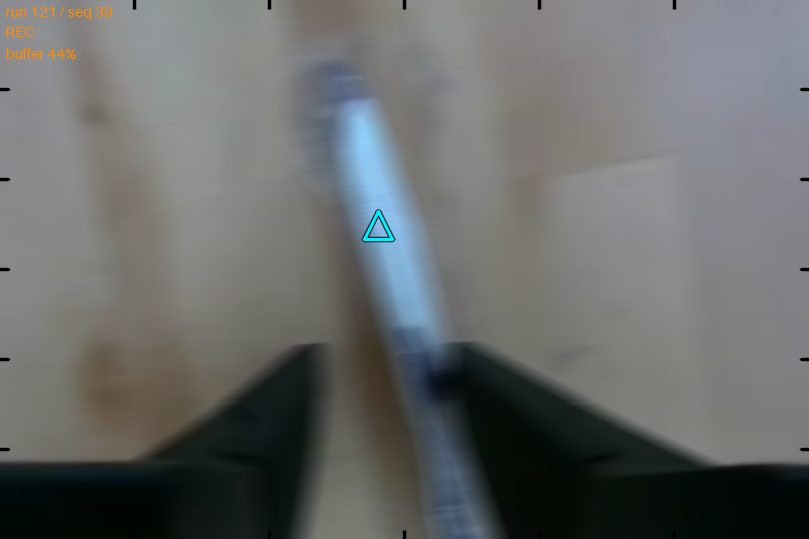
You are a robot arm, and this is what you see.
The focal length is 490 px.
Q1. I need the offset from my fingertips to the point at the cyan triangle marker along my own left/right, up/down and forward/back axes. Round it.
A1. left by 0 in, then up by 1 in, then forward by 0 in

